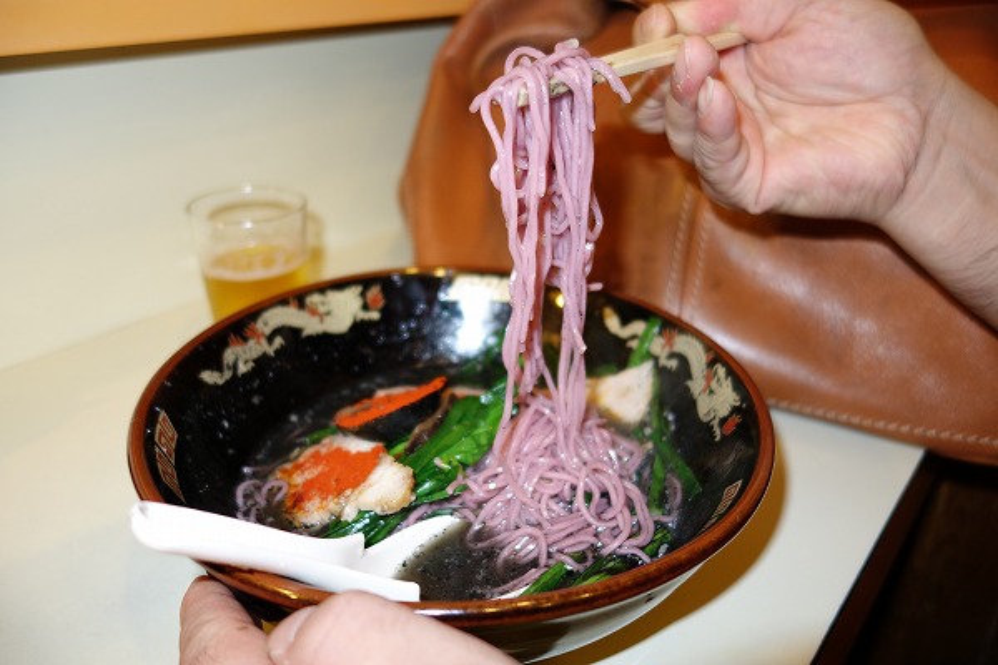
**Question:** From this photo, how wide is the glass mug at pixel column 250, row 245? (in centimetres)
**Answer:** 6 centimetres

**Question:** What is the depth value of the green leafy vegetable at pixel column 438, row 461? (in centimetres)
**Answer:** 41 centimetres

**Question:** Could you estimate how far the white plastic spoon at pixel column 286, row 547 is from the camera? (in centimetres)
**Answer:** 32 centimetres

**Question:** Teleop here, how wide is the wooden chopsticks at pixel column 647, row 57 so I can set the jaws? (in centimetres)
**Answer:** 1 centimetre

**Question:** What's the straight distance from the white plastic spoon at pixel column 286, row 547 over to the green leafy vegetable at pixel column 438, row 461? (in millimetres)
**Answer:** 95 millimetres

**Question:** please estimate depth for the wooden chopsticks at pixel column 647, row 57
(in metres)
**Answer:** 0.37 metres

